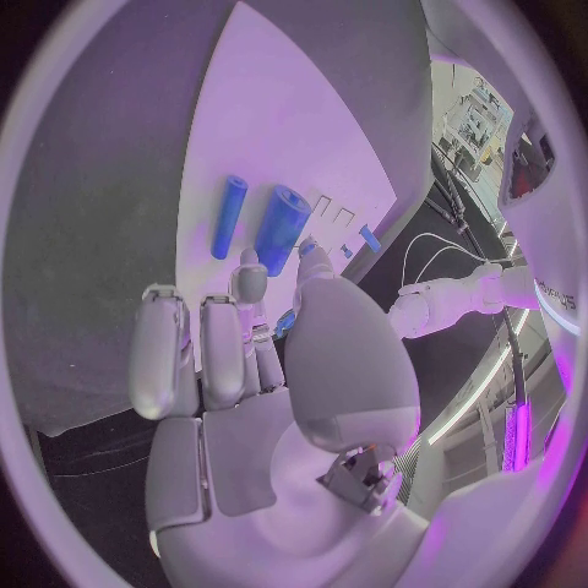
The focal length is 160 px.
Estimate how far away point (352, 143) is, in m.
0.130
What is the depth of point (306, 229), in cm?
16.7
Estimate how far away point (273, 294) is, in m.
0.257
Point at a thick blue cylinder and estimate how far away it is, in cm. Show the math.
Pixel: (235, 189)
Edges: (218, 259), (238, 178)
Size in the image = √((238 − 218)² + (259 − 178)²) = 83 px
True size ≈ 4.9 cm
Depth = focal length × true size ÷ size in the image = 160 × 4.9 ÷ 83 = 9.4 cm
